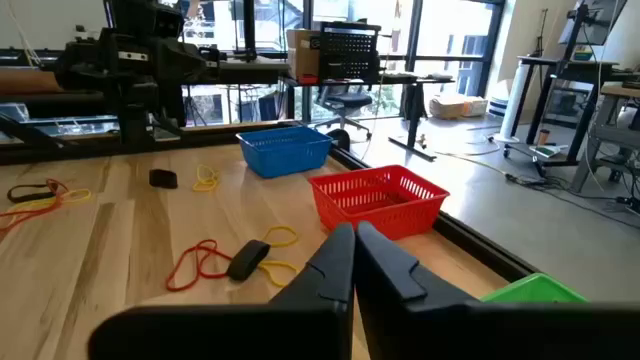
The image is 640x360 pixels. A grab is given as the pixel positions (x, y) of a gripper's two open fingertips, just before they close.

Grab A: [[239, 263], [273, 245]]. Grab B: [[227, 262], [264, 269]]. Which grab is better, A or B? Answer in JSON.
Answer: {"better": "B", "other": "finger_hits_object"}

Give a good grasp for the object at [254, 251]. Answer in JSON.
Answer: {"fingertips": [[218, 280], [276, 247]]}

